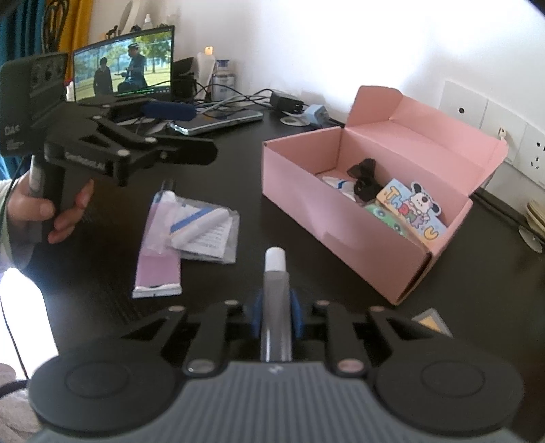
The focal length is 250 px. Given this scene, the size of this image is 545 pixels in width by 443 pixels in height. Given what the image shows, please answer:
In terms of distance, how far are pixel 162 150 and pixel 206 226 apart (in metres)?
0.080

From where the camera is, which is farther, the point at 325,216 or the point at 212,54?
the point at 212,54

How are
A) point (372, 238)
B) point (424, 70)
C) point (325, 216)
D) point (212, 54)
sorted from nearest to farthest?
point (372, 238), point (325, 216), point (424, 70), point (212, 54)

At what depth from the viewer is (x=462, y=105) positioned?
1.006ft

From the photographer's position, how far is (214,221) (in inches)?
8.33

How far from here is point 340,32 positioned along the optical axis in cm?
38.9

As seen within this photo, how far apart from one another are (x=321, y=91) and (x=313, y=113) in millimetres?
140

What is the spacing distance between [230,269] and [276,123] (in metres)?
0.344

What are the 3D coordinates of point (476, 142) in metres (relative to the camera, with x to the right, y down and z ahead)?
(0.271, -0.119, 0.243)

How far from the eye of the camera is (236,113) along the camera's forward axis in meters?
0.451

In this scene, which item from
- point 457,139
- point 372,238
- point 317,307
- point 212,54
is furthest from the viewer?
point 212,54

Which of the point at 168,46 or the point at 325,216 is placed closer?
the point at 325,216

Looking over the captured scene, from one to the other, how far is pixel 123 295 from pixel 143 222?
0.086m

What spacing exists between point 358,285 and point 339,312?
0.106 metres

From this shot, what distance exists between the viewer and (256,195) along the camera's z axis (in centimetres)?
26.4

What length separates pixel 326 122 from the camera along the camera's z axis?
46.7 centimetres

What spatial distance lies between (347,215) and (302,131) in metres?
0.295

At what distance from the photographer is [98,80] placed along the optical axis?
19.58 inches

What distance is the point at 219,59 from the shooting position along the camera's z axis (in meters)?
0.636

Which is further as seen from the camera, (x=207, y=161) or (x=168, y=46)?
(x=168, y=46)

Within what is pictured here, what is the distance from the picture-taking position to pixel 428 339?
60 millimetres

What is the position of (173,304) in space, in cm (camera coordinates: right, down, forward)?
(-7.1, 5.1, 16.2)

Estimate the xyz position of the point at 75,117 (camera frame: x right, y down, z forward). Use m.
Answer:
(-0.146, -0.084, 0.127)
